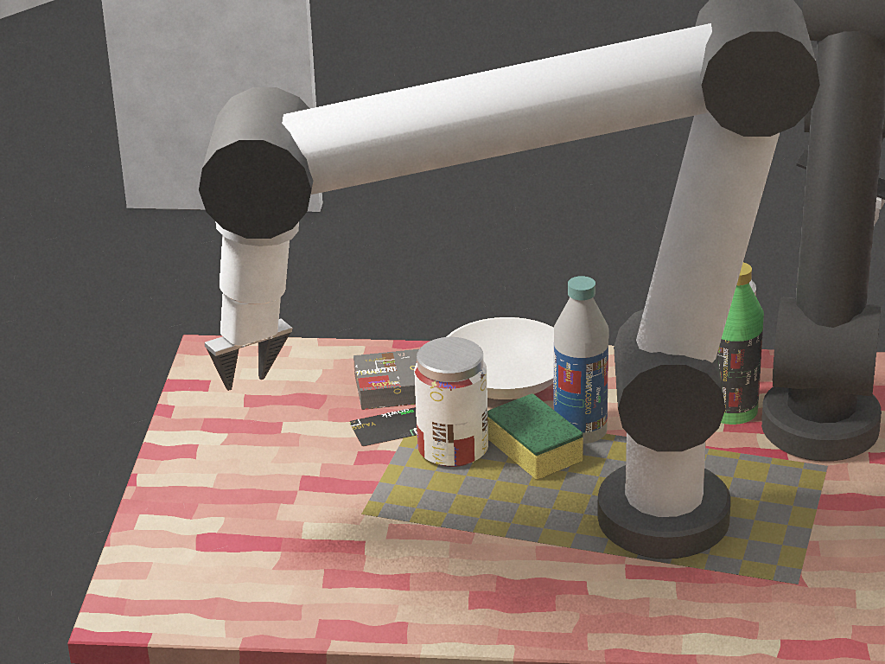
Query: Distance from camera to the jar at (451,401): does it exceed 1 metre? Write 1 for yes and 0 for no.
Result: 1
Query: In three-dimensional space, how far apart are the bowl at (513,354) and the bottle at (582,361)? Answer in a sentence.
Result: The real-world distance between the bowl at (513,354) and the bottle at (582,361) is approximately 0.22 metres.
Query: Tell me the distance from the viewpoint to the bottle at (582,361). Answer in a sentence.
Result: The scene depth at the bottle at (582,361) is 2.29 metres.
Query: Relative to the camera, is the spot at pixel (9,645) farther off than the spot at pixel (752,312)? Write 1 for yes and 0 for no.
Result: 1
Query: Which one is closer to the lens, the spot at pixel (179,158) or the card at (385,427), in this image? Answer in a sentence.
Result: Of the spot at pixel (179,158) and the card at (385,427), nearest the camera position is the card at (385,427).
Query: From where this photo was taken, how far away is the bowl at (513,354)? Answer in a sentence.
Result: The scene depth at the bowl at (513,354) is 2.50 metres.
